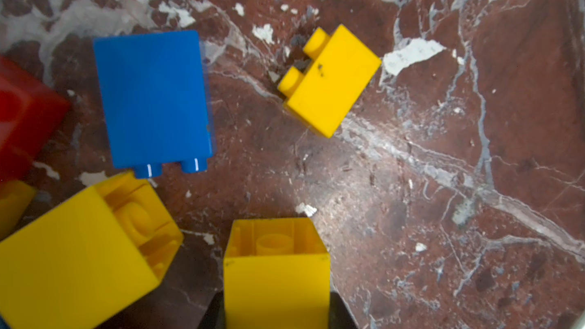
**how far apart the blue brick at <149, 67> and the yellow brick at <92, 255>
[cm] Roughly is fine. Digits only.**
5

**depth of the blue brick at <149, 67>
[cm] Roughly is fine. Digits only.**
9

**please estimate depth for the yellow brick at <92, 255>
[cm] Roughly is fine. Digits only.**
7

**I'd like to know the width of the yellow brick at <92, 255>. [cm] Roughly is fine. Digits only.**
3

